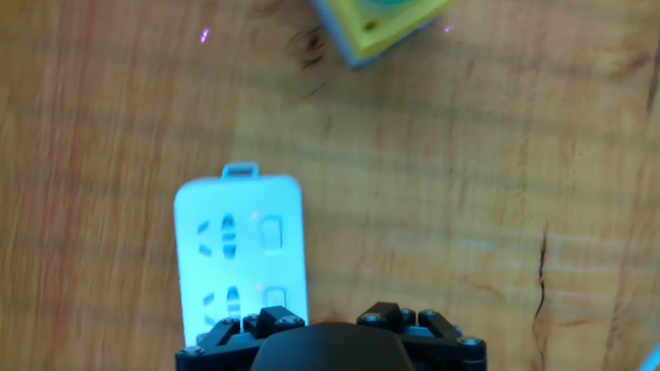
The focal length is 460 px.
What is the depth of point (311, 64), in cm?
29.9
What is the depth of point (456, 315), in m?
0.320
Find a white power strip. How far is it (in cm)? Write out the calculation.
Position in the image: (237, 209)
Edges: (178, 257), (303, 246)
Apparent size = √((303 - 178)² + (257 - 246)²) = 125 px
Real size ≈ 7.3 cm
Depth = focal length · real size / apparent size = 460 · 7.3 / 125 = 26.9 cm
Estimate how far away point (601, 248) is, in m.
0.323
